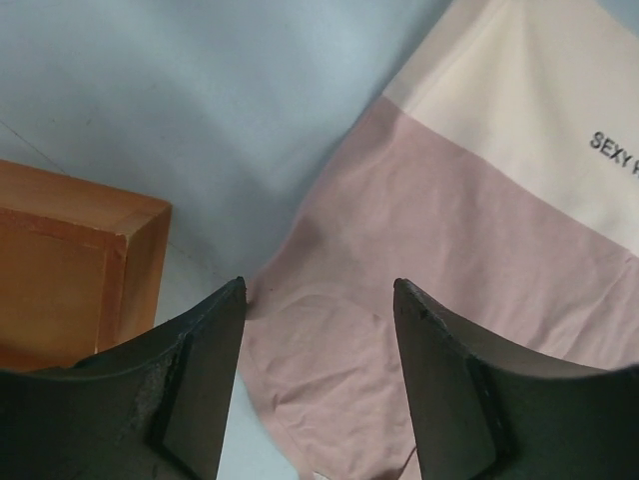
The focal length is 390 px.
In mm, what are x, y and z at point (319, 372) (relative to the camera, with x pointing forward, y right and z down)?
(200, -2, 66)

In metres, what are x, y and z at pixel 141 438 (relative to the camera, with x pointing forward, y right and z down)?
(0.066, -0.031, 0.033)

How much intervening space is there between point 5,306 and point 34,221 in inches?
3.27

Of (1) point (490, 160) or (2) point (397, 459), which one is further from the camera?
(2) point (397, 459)

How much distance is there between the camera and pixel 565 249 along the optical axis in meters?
0.19

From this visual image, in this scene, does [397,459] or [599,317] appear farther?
[397,459]

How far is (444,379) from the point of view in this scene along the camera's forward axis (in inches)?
3.52

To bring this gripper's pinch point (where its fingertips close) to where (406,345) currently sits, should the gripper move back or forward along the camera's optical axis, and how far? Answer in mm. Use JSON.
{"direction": "back", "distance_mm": 21}

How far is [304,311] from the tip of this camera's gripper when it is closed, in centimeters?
4.3

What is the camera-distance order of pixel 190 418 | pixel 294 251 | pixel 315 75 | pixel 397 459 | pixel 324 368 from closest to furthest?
pixel 190 418
pixel 315 75
pixel 294 251
pixel 324 368
pixel 397 459

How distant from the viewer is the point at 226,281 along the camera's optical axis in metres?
0.18

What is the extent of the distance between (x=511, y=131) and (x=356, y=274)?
0.09 m

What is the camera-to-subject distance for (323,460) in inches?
8.64

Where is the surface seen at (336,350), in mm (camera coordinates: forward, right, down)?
(197, 7, 54)

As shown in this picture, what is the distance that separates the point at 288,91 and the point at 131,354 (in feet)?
0.39

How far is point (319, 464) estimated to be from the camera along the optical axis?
220mm

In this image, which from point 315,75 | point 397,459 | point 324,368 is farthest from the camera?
point 397,459

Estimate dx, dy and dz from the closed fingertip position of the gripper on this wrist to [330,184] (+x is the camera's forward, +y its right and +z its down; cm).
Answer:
(2.1, 0.5, -4.3)

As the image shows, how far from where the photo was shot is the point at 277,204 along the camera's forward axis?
0.564ft

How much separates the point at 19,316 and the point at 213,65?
0.14m

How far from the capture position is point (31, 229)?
12.2 cm

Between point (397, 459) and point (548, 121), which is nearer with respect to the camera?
point (548, 121)

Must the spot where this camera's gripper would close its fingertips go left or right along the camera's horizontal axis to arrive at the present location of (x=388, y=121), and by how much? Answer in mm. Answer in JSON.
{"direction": "right", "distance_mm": 30}

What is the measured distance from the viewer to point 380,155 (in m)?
0.17

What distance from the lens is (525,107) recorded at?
16.6cm

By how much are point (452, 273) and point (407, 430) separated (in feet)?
0.31

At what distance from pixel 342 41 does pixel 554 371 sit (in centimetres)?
13.8
